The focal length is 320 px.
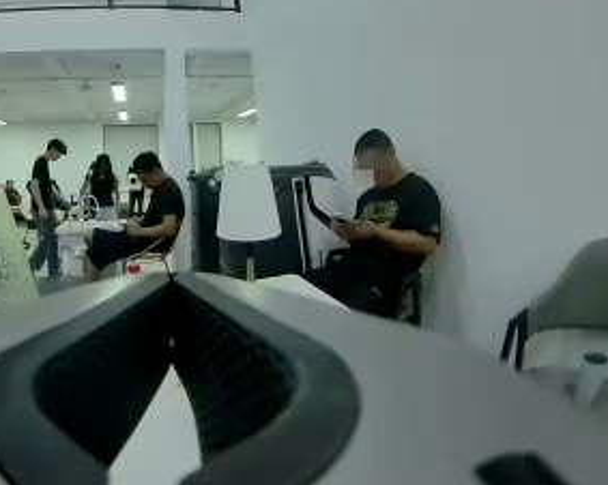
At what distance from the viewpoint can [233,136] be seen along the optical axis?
764.2 cm

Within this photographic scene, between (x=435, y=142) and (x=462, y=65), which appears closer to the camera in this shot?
(x=462, y=65)

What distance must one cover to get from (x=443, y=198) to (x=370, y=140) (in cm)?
42.9

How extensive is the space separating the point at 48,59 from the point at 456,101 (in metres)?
3.689

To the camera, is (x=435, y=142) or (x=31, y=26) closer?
(x=435, y=142)

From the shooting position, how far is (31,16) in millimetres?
1890

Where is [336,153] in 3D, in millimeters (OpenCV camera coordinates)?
(231, -575, 2222)

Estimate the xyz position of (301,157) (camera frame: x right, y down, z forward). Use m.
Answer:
(0.002, -0.651, 2.593)

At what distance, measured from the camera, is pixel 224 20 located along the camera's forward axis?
9.557 ft

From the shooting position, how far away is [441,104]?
1.463 meters

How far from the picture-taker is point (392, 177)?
165.0cm

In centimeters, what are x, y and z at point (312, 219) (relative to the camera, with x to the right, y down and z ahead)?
(4.9, -12.4, 193.0)

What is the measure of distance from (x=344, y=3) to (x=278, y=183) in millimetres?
1225

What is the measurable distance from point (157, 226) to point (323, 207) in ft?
3.534

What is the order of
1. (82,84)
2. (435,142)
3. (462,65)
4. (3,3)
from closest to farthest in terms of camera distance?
(462,65), (435,142), (3,3), (82,84)

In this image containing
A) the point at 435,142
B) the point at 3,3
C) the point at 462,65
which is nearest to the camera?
the point at 462,65

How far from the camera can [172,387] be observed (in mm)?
572

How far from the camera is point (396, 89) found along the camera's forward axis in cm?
165.0

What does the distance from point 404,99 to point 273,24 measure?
170.2 cm

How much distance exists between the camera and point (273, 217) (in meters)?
0.805

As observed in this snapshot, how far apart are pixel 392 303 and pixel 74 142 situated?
6.368 meters

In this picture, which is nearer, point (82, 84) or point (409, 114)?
point (409, 114)

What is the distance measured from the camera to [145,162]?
6.746 feet
